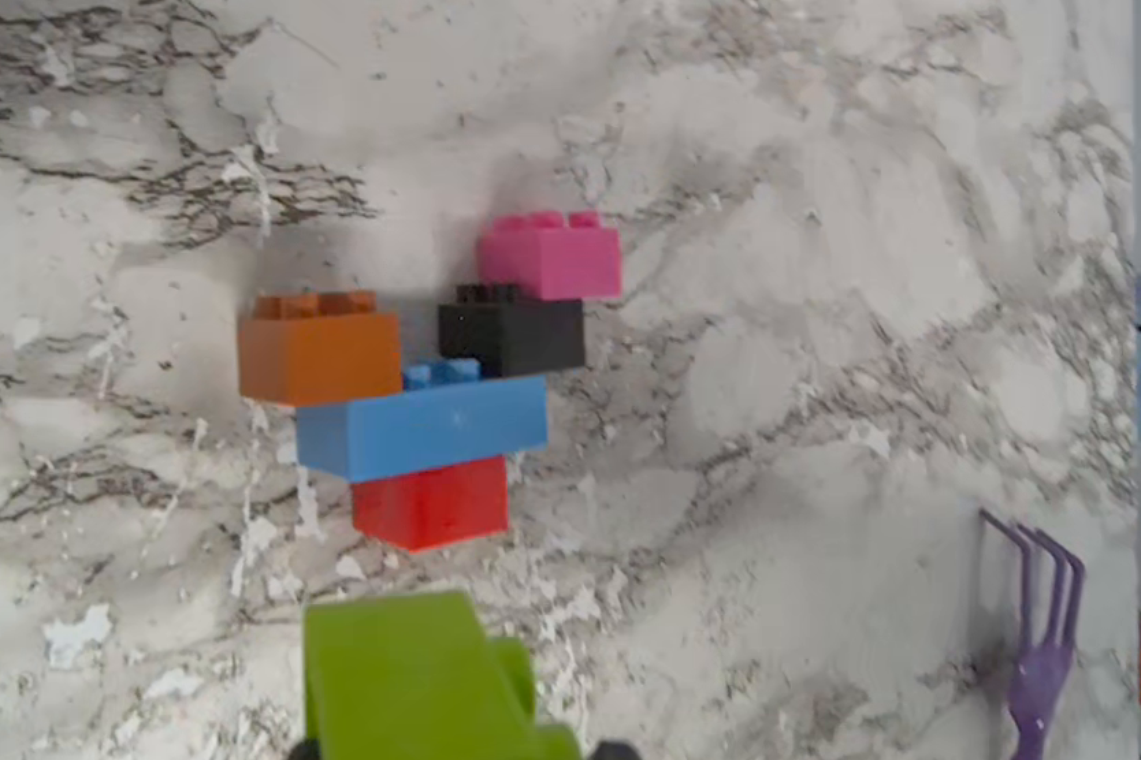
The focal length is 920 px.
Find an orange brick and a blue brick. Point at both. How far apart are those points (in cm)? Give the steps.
Orange brick: at (316, 342), depth ≈ 22.3 cm
Blue brick: at (453, 423), depth ≈ 24.4 cm
Offset in the image plane ≈ 4.0 cm
Depth offset = 24.4 − 22.3 = 2.1 cm
Distance = √(offset in the image plane² + depth offset²) = √(4.0² + 2.1²) = 4.5 cm
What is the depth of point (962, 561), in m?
0.455
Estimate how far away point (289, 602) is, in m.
0.252
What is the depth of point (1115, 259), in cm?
57.7
